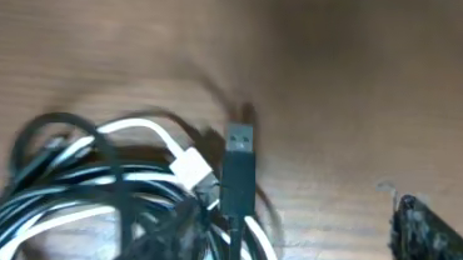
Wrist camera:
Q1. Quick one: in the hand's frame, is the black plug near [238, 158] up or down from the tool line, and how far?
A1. 3.0 centimetres down

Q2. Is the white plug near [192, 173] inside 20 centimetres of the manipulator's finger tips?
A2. yes

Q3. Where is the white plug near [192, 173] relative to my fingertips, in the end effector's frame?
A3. 4.5 centimetres to the left; 3.6 centimetres down; 7.7 centimetres forward

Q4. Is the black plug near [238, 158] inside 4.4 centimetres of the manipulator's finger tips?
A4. no

